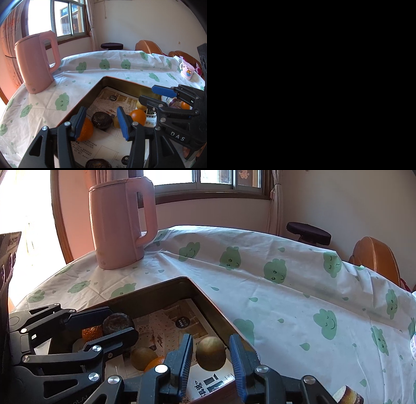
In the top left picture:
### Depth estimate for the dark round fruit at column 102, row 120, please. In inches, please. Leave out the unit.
5.1

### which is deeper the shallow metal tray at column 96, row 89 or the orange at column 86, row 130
shallow metal tray

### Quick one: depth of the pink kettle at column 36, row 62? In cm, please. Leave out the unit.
19.4

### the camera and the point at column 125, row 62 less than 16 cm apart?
no

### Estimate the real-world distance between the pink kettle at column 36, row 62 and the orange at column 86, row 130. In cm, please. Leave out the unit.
26.9

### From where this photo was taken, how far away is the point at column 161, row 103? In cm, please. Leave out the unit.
8.8

